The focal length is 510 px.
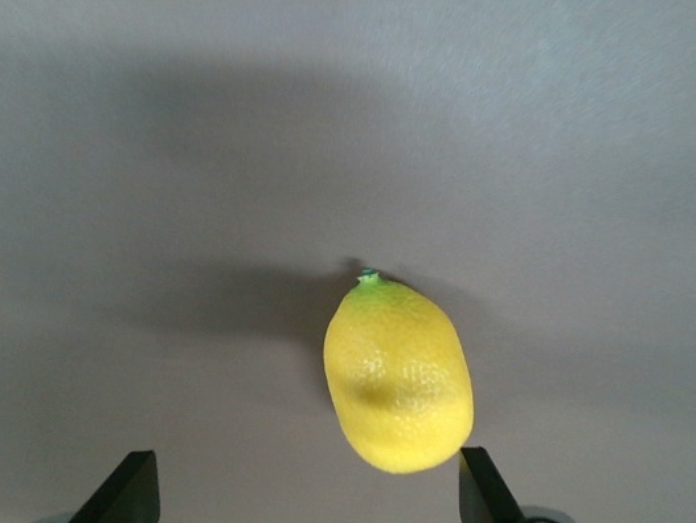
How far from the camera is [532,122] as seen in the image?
0.213 metres

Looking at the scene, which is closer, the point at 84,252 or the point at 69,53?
the point at 69,53

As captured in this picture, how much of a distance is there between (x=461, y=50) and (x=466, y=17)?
12 millimetres

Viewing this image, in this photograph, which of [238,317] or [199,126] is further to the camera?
[238,317]

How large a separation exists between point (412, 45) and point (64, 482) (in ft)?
0.982

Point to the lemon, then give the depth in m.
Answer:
(398, 378), 0.195 m

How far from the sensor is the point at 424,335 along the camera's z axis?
0.657 ft

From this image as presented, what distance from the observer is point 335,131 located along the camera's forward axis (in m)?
0.219

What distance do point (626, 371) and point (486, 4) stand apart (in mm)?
181

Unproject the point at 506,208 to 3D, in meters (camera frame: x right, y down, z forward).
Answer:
(0.070, -0.023, 0.226)

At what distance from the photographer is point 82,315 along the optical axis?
25.4cm

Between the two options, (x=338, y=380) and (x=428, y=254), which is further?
(x=428, y=254)

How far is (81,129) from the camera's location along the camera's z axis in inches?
8.78

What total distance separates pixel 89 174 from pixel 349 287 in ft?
0.424

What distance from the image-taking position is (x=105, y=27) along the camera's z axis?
20.9 centimetres

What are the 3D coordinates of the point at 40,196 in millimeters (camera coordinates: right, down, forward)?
(-142, -30, 234)

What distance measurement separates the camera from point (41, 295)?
25.2 centimetres

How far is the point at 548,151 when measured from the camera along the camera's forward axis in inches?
8.53
